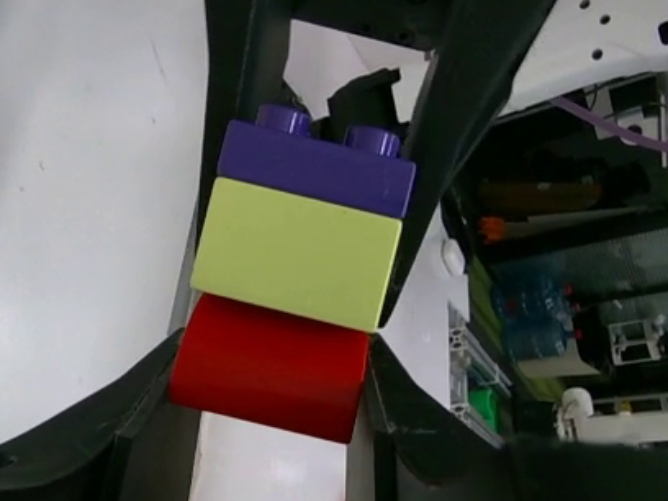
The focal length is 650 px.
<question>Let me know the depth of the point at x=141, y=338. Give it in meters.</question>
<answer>It's 0.42 m away.</answer>
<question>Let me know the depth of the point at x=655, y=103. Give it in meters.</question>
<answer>It's 0.88 m away.</answer>
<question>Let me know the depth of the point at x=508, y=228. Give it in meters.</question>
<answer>It's 4.36 m away.</answer>
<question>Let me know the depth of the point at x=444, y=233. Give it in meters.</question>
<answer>It's 1.05 m away.</answer>
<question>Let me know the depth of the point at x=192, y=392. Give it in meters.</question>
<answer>It's 0.11 m away.</answer>
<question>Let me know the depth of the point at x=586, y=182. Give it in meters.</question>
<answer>It's 4.21 m away.</answer>
